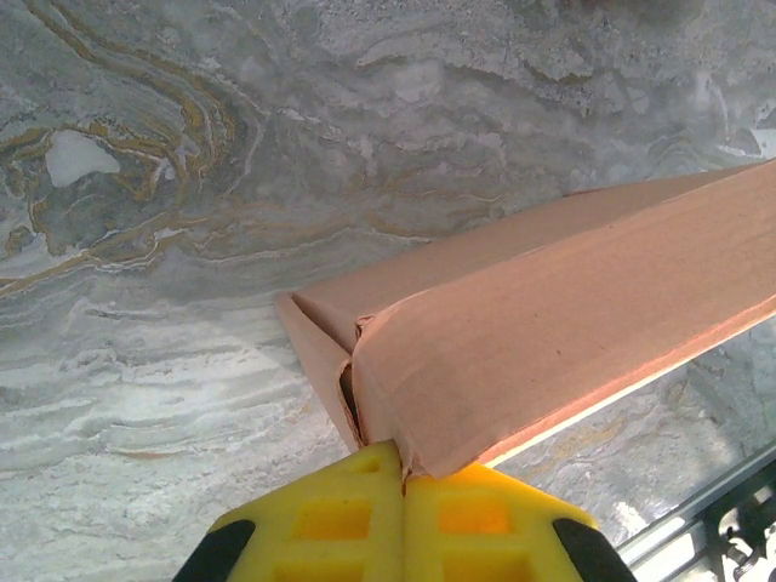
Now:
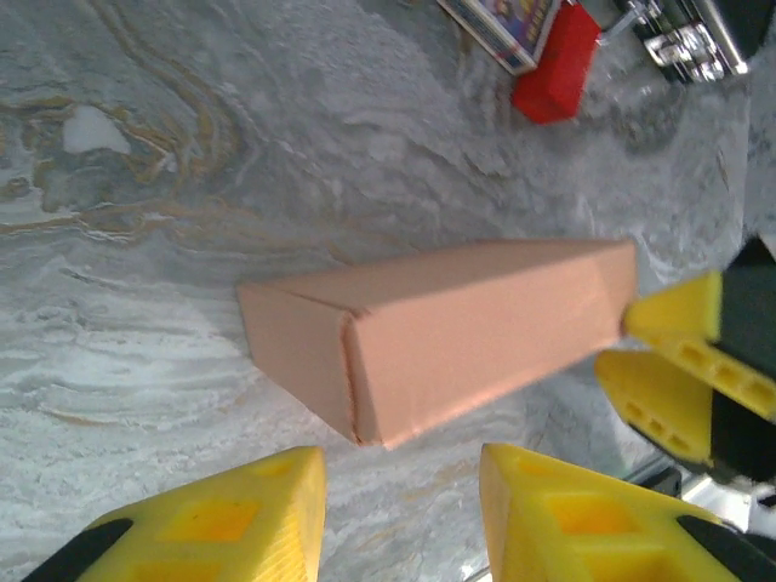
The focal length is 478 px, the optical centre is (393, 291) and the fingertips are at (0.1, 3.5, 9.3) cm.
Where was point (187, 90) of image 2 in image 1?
[163, 80]
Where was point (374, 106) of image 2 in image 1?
[391, 33]
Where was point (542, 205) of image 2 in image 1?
[644, 100]
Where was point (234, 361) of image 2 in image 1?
[291, 369]
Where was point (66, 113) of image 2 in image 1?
[43, 145]
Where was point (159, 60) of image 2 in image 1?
[122, 54]
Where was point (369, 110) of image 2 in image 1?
[386, 41]
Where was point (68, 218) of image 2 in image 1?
[78, 257]
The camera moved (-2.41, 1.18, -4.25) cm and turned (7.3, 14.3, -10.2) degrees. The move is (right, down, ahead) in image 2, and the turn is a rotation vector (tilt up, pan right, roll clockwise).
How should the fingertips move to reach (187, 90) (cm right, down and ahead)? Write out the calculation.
Match in image 1: (163, 80)
Lens distortion: small
Corrected for the turn = (163, 80) rotated by (-7.3, -14.3, 10.2) degrees = (56, 71)
Parallax in x = 56 - 187 = -131 px
Pixels from centre = 56 - 393 = -337 px
Depth = (focal length * move right - pixels from centre * move ahead) / parallax = (478 * (-2.41) - (-337) * (-4.25)) / (-131) = (-1151.98 - 1432.25) / (-131) = -2584.23 / (-131) = 19.7 cm
Right of the camera ≈ -8.6 cm
Down from the camera ≈ -8.4 cm
From the fingertips = (right, down, depth) - fingertips = (-8.6, -8.4, 19.7) - (0.1, 3.5, 9.3) = (-8.7, -11.9, 10.4) cm
Between the fingers? no
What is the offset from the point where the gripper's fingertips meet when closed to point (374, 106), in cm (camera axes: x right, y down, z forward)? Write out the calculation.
Match in image 1: (391, 33)
Lens distortion: small
Corrected for the turn = (391, 33) rotated by (-7.3, -14.3, 10.2) degrees = (313, 96)
Parallax in x = 313 - 374 = -61 px
Pixels from centre = 313 - 393 = -80 px
Depth = (focal length * move right - pixels from centre * move ahead) / parallax = (478 * (-2.41) - (-80) * (-4.25)) / (-61) = (-1151.98 - 340) / (-61) = -1491.98 / (-61) = 24.5 cm
Right of the camera = (x - centre x) * depth / focal length = (374 - 393) * 24.5 / 478 = -1.0 cm
Down from the camera = (y - centre y) * depth / focal length = (106 - 291) * 24.5 / 478 = -9.5 cm
From the fingertips = (right, down, depth) - fingertips = (-1.0, -9.5, 24.5) - (0.1, 3.5, 9.3) = (-1.1, -13.0, 15.2) cm
Between the fingers? no
